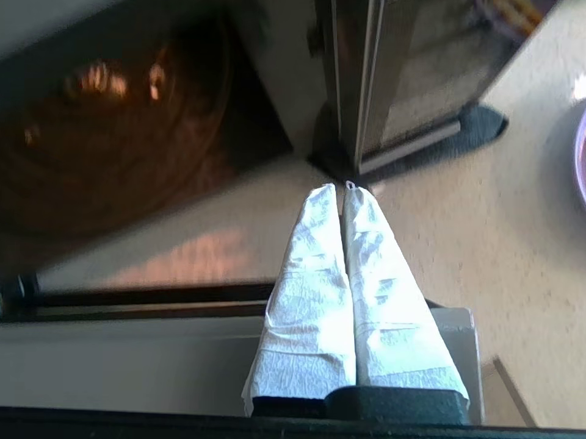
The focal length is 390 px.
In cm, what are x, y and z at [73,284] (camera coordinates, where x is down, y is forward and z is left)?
(6.7, 40.9, 22.8)

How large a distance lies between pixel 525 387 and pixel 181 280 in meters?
0.343

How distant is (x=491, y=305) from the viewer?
364 millimetres

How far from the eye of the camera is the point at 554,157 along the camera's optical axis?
1.212 ft

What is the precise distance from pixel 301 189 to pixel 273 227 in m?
0.046

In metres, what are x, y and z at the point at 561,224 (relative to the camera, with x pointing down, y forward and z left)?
(0.005, 0.364, -0.254)

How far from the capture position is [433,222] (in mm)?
377

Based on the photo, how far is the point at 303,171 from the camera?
0.393 meters

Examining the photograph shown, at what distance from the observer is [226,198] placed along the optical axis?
1.305 feet

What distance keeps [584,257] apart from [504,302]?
0.086m

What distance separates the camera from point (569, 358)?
0.354 meters

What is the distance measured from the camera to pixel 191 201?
39.7 centimetres

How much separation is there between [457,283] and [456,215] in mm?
65

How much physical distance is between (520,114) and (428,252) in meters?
0.162

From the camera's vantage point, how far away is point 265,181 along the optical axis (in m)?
0.395

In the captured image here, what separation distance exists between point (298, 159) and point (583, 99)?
0.916ft

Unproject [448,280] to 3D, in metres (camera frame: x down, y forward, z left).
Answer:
(0.058, 0.370, -0.148)

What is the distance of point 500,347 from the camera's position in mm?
360
